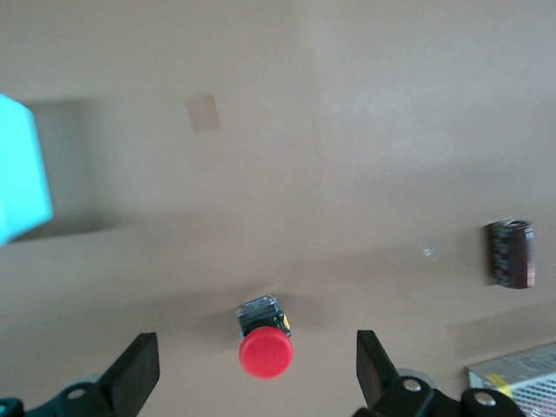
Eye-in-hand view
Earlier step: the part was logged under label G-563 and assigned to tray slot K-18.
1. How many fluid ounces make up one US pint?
16 fluid ounces
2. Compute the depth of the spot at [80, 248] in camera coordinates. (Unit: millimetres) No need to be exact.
284 mm.
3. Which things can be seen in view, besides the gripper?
A bright cyan object, a red push button, a dark cylinder-like object and a pale box-like object with a patterned face
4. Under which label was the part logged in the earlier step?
G-563
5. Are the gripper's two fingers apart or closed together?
The two fingers are apart.
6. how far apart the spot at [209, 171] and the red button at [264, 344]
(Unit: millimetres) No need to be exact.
147 mm.
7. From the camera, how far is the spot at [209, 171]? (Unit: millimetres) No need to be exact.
290 mm.
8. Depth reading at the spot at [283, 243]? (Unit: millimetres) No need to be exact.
306 mm.
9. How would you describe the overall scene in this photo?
The camera looks at a plain, pale surface with a few objects spread across it, mostly near the edges. Two black gripper fingers reach in from the bottom. The surface is mostly clear in the middle.
